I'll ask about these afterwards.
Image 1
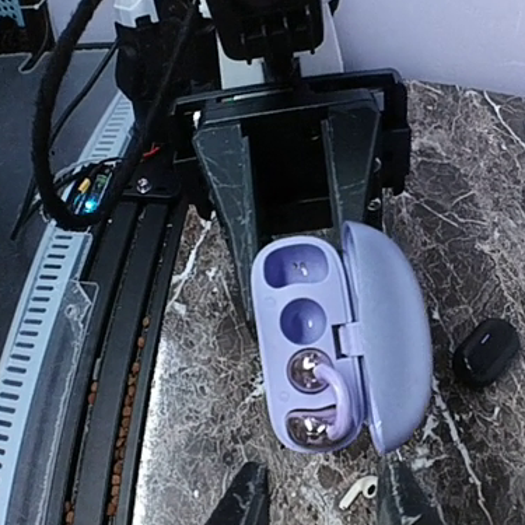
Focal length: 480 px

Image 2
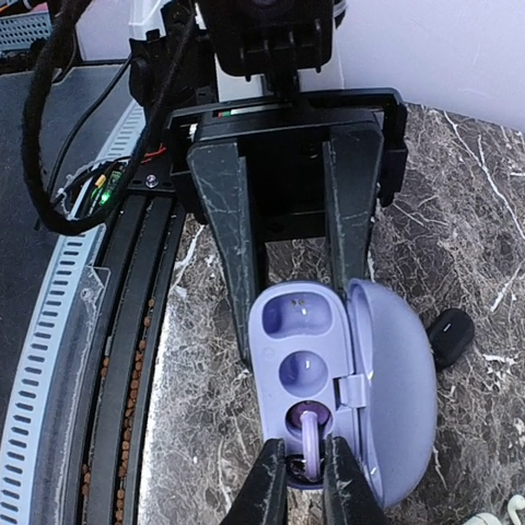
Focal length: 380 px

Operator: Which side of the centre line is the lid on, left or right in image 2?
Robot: Right.
